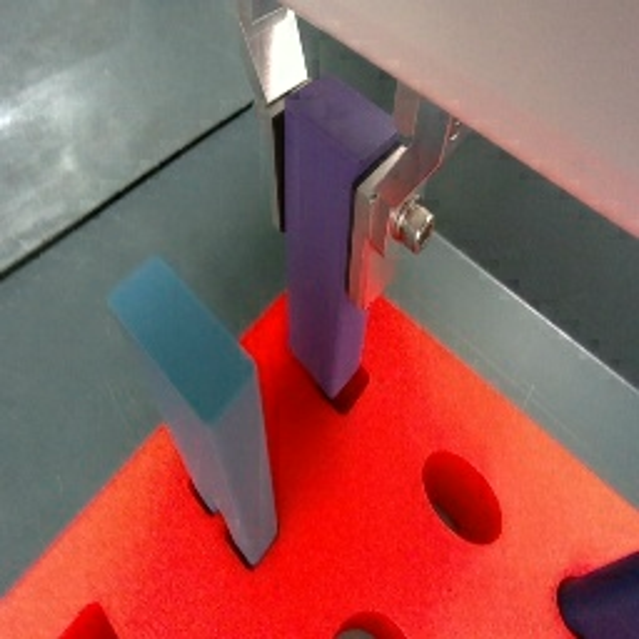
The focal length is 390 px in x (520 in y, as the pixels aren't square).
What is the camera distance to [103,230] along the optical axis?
31.4cm

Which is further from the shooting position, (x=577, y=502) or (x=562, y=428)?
(x=562, y=428)

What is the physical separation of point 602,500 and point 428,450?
0.079 m

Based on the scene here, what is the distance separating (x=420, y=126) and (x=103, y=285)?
0.854ft

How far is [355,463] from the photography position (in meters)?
0.181

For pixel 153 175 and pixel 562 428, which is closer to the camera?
pixel 562 428

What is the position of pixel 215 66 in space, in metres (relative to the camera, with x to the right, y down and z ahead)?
(-0.093, -0.184, 0.374)

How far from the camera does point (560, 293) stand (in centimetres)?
27.2

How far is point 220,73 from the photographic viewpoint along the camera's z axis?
14.81 inches

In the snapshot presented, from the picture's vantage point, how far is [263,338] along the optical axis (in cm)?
21.1

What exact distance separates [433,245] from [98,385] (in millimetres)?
256

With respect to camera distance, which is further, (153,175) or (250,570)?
(153,175)

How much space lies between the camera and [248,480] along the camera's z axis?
0.112 metres

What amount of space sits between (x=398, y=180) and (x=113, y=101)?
30.6 centimetres

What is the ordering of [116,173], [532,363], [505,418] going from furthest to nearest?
1. [116,173]
2. [532,363]
3. [505,418]

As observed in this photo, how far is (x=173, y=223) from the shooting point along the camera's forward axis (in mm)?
320

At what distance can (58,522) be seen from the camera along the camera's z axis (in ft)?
0.698

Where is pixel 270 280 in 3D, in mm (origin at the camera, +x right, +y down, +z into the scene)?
(-31, -22, 294)

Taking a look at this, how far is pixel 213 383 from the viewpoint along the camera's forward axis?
0.086 metres

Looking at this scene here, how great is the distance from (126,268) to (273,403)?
17.1 centimetres

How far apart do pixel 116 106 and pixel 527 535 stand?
0.368 meters

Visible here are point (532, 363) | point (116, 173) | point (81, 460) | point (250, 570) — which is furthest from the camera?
point (116, 173)

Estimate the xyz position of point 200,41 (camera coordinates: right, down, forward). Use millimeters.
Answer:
(-106, -198, 367)
